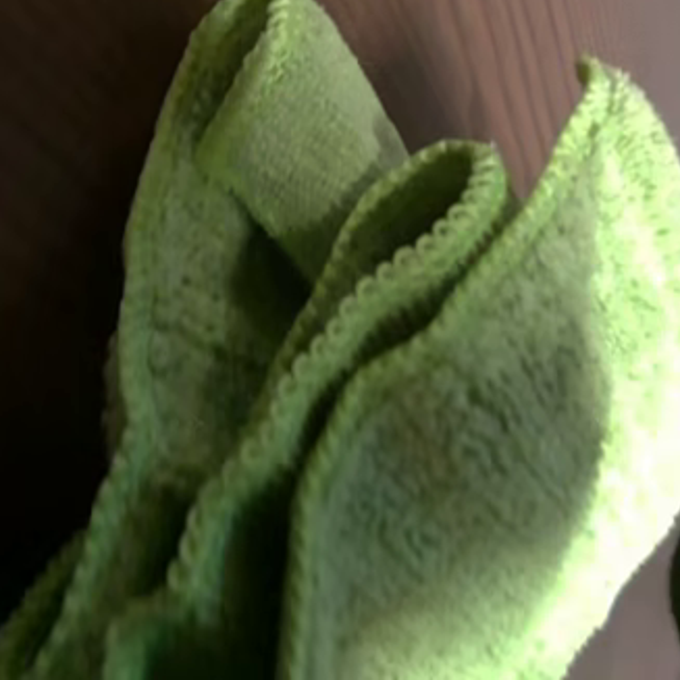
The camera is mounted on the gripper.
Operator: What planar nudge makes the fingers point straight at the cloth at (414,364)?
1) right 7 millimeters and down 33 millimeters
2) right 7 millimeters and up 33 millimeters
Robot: 2)
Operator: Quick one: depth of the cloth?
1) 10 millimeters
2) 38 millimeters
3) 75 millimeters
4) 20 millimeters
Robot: 3)
